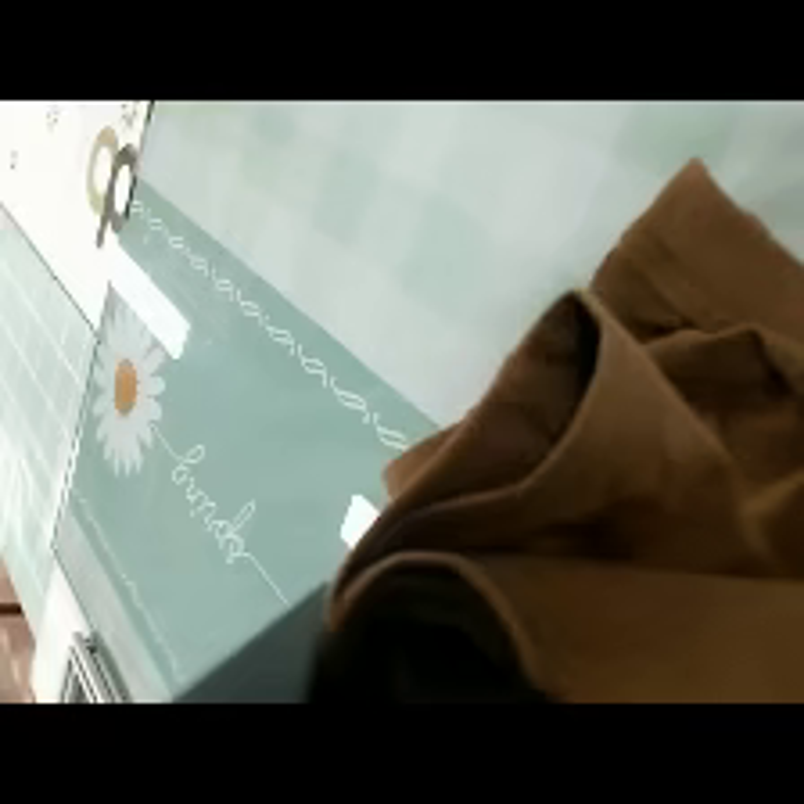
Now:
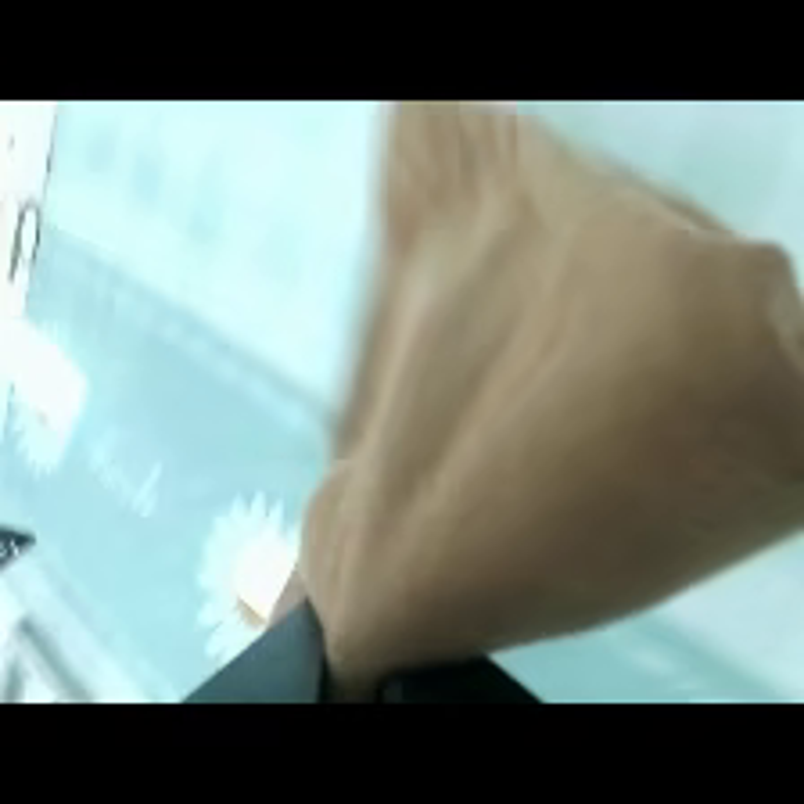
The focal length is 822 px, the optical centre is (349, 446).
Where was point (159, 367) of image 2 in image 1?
[258, 382]
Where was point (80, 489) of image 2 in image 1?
[154, 505]
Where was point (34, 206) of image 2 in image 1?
[132, 149]
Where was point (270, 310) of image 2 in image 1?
[416, 341]
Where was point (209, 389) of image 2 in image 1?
[319, 427]
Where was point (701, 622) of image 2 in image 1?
out of view
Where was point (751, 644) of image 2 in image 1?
out of view
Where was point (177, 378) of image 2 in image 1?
[279, 402]
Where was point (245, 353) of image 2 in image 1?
[373, 392]
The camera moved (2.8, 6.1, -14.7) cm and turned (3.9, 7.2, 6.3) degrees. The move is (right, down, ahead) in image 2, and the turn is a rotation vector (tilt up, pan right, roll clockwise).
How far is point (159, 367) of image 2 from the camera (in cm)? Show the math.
In image 1: (258, 382)
Lens distortion: small
With the camera's turn undone = (258, 382) rotated by (-3.9, -7.2, -6.3) degrees = (148, 454)
Disparity in y = 454 − 367 = 87 px
Pixels from centre = 454 − 446 = 8 px
Depth = (focal length × move down − pixels from centre × move ahead) ÷ disparity = (822 × 6.1 − 8 × (-14.7)) ÷ 87 = (5014.2 − (-117.6)) ÷ 87 = 5131.8 ÷ 87 = 59.0 cm
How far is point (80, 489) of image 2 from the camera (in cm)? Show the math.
In image 1: (154, 505)
Lens distortion: small
With the camera's turn undone = (154, 505) rotated by (-3.9, -7.2, -6.3) degrees = (50, 593)
Disparity in y = 593 − 489 = 104 px
Pixels from centre = 593 − 446 = 147 px
Depth = (focal length × move down − pixels from centre × move ahead) ÷ disparity = (822 × 6.1 − 147 × (-14.7)) ÷ 104 = (5014.2 − (-2160.9)) ÷ 104 = 7175.1 ÷ 104 = 69.0 cm
